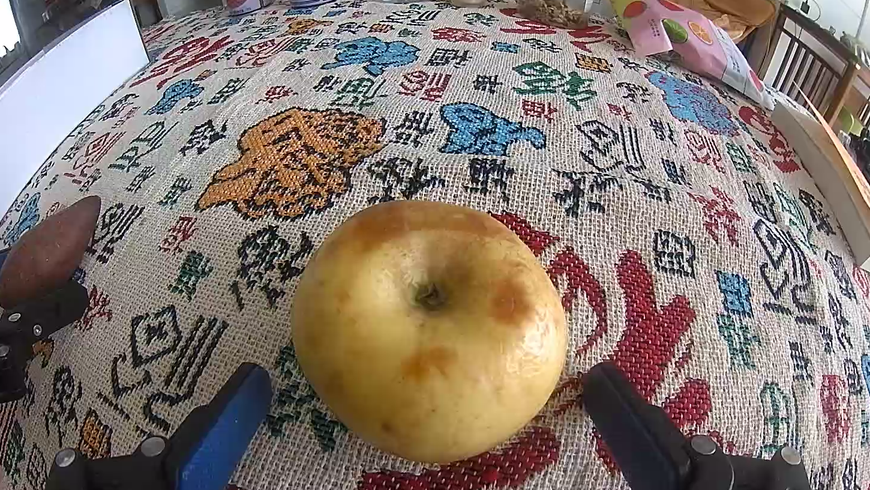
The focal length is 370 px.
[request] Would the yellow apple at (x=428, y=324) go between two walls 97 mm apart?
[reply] Yes.
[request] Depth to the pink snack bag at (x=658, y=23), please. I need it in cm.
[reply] Around 24.2 cm.
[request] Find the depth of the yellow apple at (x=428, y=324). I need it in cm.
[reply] Around 7.3 cm.
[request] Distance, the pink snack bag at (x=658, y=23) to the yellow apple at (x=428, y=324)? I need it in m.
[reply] Around 0.361 m.
